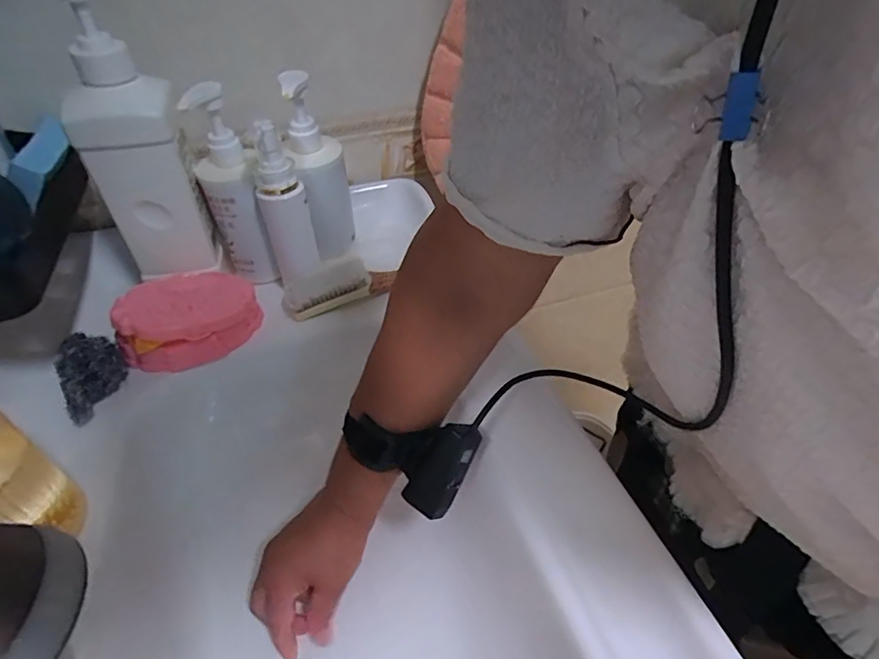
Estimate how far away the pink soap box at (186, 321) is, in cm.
47.8
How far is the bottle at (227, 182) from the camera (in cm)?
48.5
